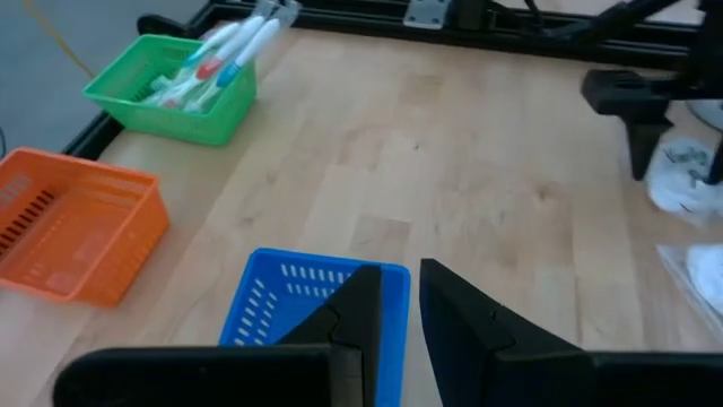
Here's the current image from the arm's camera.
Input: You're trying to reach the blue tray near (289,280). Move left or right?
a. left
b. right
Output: a
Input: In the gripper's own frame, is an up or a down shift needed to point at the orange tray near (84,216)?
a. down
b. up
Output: a
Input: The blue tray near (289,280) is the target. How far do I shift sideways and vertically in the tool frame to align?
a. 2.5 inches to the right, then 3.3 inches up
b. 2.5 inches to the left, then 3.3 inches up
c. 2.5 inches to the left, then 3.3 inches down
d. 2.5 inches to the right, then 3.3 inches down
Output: c
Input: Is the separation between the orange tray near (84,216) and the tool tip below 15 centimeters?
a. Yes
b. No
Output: b
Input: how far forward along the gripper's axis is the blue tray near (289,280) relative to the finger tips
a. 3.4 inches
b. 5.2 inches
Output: b
